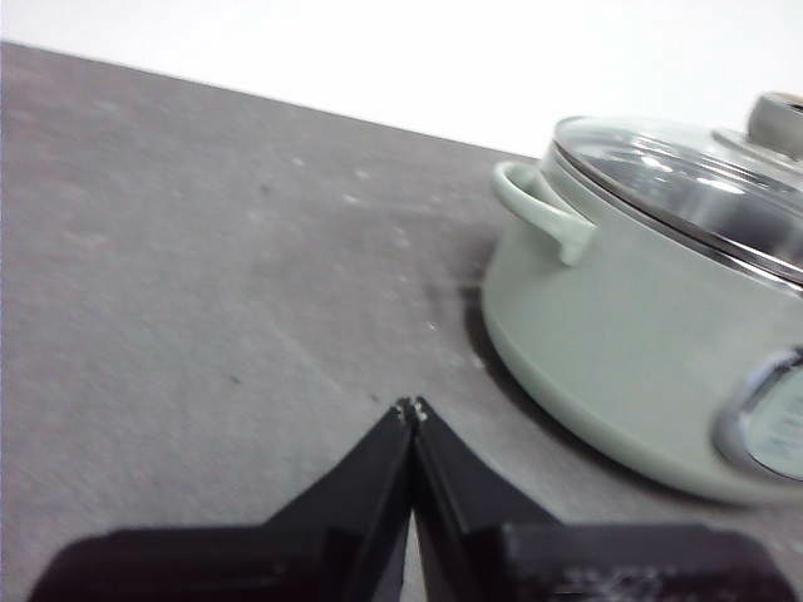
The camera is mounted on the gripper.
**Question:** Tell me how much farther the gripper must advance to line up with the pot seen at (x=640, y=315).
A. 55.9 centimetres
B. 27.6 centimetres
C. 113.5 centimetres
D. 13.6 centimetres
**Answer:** D. 13.6 centimetres

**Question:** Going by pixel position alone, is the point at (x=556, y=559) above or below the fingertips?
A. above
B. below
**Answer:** B. below

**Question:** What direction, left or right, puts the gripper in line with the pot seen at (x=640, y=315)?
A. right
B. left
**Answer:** A. right

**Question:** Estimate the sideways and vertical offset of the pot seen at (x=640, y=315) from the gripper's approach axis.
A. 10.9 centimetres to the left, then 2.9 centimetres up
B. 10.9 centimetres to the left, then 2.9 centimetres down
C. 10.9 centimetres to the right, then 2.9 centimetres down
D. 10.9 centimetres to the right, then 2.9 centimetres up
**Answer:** C. 10.9 centimetres to the right, then 2.9 centimetres down

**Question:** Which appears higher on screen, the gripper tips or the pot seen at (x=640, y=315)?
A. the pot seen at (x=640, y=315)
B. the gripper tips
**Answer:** A. the pot seen at (x=640, y=315)

